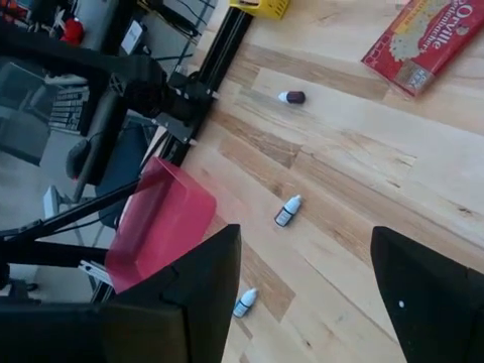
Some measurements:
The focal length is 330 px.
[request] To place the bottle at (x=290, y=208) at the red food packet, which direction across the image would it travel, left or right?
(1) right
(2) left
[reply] 1
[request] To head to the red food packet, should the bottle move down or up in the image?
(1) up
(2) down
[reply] 1
